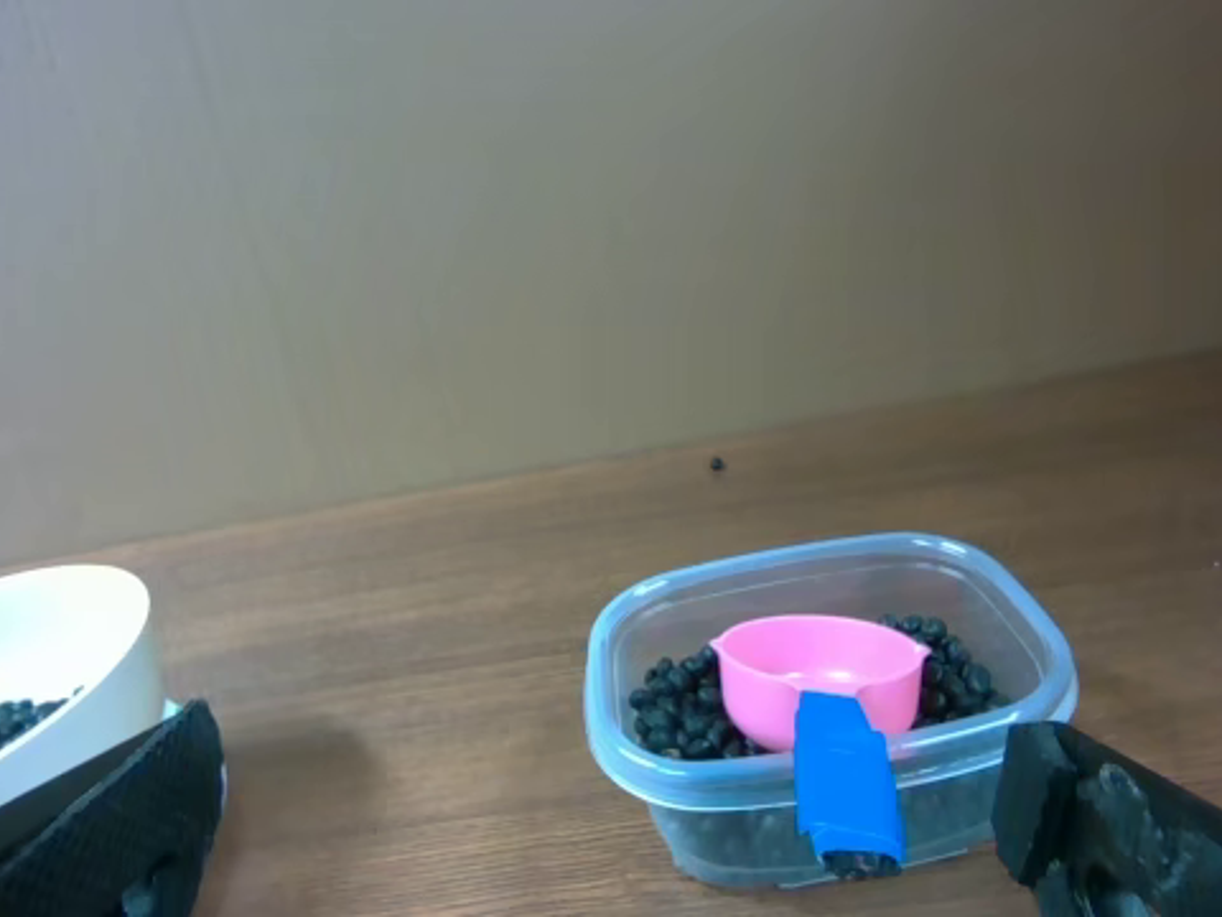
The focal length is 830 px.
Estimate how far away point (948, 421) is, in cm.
59.9
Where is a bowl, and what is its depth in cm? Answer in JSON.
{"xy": [39, 635], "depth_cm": 38.3}
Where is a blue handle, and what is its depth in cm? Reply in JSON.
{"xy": [849, 813], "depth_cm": 19.4}
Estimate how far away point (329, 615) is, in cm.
50.4
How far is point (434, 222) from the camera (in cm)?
56.6
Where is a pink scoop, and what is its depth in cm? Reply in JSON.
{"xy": [787, 653], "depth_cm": 31.8}
